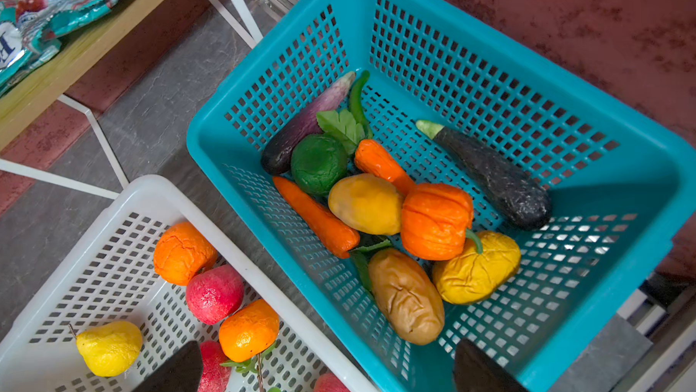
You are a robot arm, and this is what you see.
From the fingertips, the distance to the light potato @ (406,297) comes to 15.4 centimeters.
